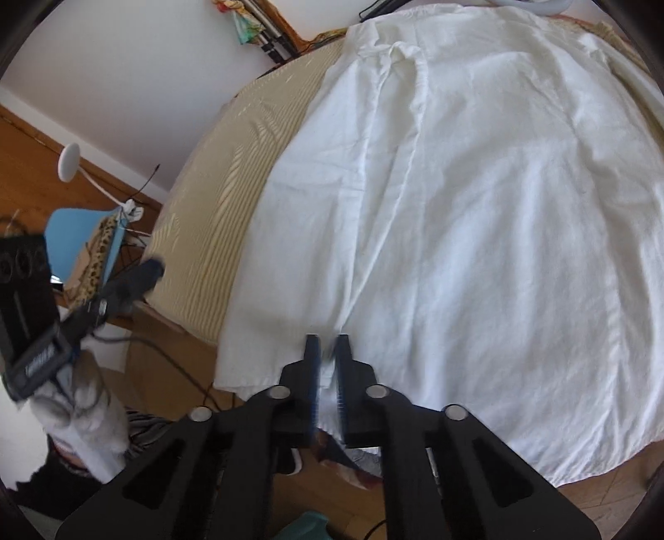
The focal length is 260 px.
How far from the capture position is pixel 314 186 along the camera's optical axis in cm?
16.7

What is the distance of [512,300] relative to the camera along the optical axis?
0.295 ft

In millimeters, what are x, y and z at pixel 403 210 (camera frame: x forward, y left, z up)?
(136, -42, 36)

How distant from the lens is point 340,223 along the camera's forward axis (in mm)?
148

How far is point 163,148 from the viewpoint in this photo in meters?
0.958

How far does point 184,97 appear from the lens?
0.632 m

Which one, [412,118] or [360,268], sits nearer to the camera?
[360,268]

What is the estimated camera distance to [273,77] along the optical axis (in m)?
0.409

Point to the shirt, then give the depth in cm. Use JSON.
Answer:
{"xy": [477, 208], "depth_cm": 11.0}

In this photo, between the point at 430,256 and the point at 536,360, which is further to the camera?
the point at 430,256

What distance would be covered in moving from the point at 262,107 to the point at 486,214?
390mm

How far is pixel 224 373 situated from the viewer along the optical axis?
0.150 metres

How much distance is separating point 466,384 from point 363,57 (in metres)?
0.311

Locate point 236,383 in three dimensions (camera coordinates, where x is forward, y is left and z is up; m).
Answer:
(0.144, 0.058, -0.068)

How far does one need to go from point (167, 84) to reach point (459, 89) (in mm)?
928

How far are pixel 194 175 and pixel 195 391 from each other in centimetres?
82.1

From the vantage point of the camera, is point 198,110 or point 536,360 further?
point 198,110

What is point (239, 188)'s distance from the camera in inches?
10.28
